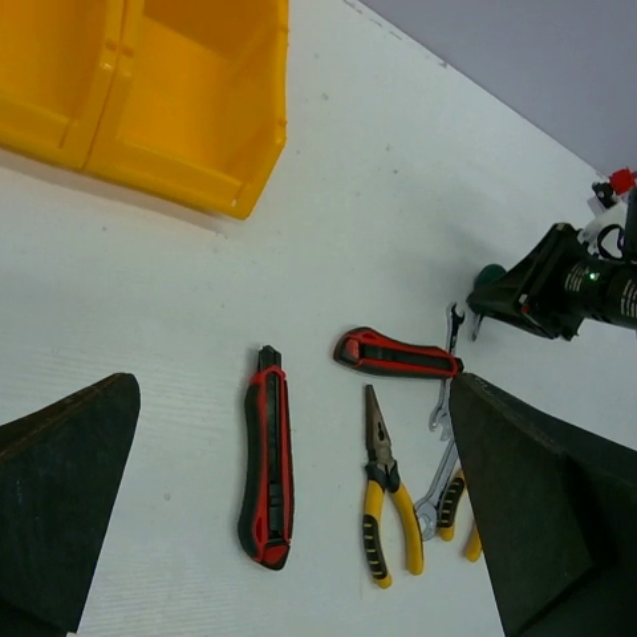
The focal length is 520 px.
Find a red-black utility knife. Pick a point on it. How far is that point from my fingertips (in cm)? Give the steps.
Where the fingertips would meet: pixel (292, 383), depth ≈ 14.9 cm
Red-black utility knife: pixel (266, 455), depth ≈ 37.3 cm
Forward = object depth - fingertip depth = 37.3 - 14.9 = 22.4 cm
Right of the fingertips ≈ -2.8 cm
Down from the fingertips ≈ 7.7 cm
Distance = √(forward² + right² + down²) = √(22.4² + (-2.8)² + 7.7²) = 23.9 cm
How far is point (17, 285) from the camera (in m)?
0.318
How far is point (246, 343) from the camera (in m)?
0.403
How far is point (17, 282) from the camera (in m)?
0.318
